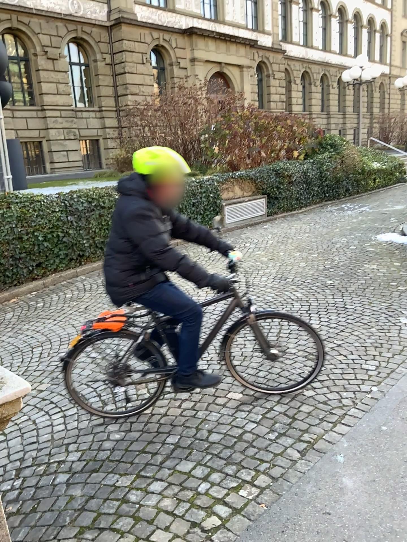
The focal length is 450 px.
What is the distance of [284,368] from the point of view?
144 inches

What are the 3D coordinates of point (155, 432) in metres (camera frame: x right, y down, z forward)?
(-0.31, 1.08, 2.92)

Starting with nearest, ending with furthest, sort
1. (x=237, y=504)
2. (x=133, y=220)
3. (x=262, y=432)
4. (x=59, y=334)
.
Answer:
(x=237, y=504)
(x=133, y=220)
(x=262, y=432)
(x=59, y=334)

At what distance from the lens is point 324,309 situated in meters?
4.91

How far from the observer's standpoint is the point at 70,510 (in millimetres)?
2295

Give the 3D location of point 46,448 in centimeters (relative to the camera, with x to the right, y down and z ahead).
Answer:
(-101, 119, 290)

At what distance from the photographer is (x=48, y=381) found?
3.98 metres

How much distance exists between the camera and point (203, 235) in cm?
307

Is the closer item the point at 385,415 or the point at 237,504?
the point at 237,504

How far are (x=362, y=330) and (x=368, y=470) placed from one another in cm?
207

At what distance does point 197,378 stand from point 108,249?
3.41 ft

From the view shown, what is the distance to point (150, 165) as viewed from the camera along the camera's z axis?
2453mm

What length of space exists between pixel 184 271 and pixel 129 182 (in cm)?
59

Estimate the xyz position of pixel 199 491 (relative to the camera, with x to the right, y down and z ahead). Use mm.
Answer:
(-17, 1162, 2309)

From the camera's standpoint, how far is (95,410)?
3252 millimetres

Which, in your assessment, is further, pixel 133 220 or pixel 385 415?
pixel 385 415

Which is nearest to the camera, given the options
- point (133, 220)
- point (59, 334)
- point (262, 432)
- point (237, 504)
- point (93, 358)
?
point (237, 504)

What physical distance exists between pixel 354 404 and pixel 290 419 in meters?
0.48

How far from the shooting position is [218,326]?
9.88 feet

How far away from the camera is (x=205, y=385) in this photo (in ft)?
9.66

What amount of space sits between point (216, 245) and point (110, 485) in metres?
1.57

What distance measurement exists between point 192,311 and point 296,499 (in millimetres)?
1153
